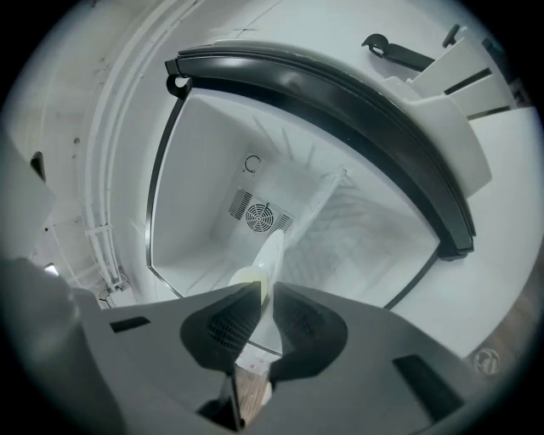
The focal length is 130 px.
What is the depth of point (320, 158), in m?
0.16
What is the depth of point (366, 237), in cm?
25.4
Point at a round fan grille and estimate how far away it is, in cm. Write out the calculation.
Location: (259, 217)
Edges: (246, 217), (273, 217)
Size in the image = 273 - 246 = 27 px
Actual size ≈ 7.8 cm
Depth = focal length * actual size / size in the image = 130 * 7.8 / 27 = 37.6 cm
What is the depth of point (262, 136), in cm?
20.2
